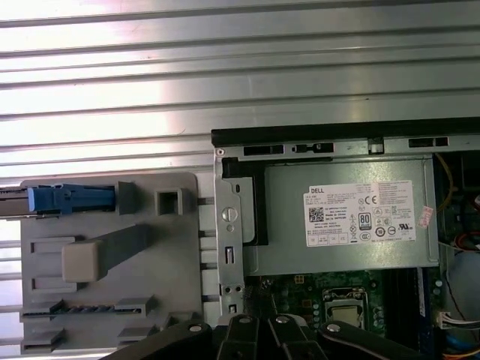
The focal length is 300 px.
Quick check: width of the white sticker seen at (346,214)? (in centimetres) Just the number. 4.1
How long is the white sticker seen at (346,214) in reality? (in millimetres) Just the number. 77
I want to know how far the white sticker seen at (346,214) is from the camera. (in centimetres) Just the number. 20.7
